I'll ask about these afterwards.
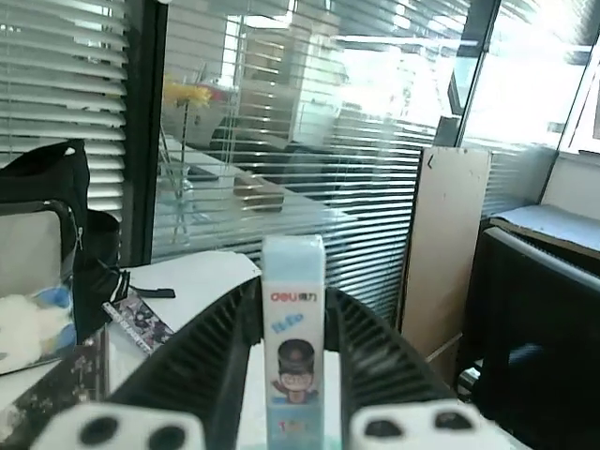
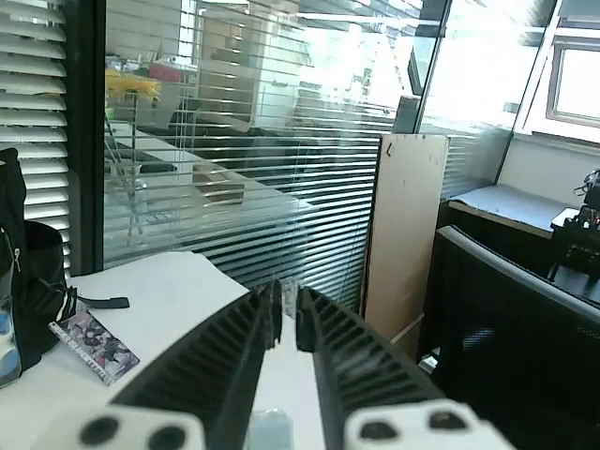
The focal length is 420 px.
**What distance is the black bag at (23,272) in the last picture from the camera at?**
~0.437 m.

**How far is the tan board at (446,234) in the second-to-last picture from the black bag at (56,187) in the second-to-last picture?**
~0.994 m.

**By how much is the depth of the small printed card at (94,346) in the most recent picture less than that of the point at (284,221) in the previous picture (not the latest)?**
0.418 m.

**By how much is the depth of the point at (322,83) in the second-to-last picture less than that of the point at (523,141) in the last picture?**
0.771 m.

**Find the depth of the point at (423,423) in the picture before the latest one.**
~0.073 m.

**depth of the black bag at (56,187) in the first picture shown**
~0.427 m.

